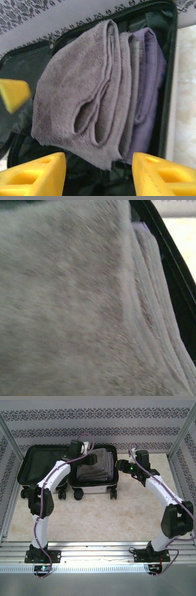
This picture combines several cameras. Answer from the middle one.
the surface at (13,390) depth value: 14.4 centimetres
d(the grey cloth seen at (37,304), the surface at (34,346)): 2.8 centimetres
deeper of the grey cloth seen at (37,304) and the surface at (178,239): the surface at (178,239)
